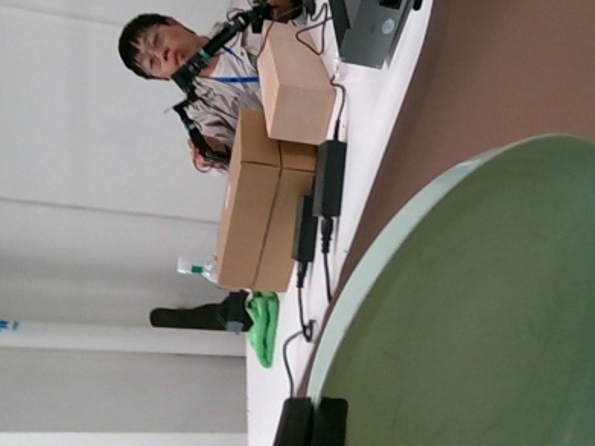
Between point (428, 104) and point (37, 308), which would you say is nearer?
point (428, 104)

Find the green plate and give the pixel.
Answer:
(498, 326)

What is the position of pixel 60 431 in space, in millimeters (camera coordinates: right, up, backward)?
(-978, -863, -2545)

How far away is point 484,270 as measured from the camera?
0.186 metres

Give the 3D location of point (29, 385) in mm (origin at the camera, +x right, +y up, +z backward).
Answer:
(-1150, -702, -2658)

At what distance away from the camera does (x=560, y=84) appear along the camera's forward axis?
32.8cm

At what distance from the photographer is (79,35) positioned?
2.171 m

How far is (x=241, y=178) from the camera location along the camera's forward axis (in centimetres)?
94.9

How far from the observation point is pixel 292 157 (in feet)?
3.137

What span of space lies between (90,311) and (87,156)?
2.969 ft

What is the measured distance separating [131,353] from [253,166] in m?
2.125

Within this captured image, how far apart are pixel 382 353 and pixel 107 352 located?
2.840m

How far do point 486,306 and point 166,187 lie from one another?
2496 millimetres

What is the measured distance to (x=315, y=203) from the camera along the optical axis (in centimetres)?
83.9

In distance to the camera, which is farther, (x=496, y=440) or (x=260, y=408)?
(x=260, y=408)

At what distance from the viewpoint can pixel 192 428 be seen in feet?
8.617

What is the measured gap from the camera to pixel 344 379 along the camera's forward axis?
0.548ft

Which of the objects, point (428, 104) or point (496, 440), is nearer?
point (496, 440)
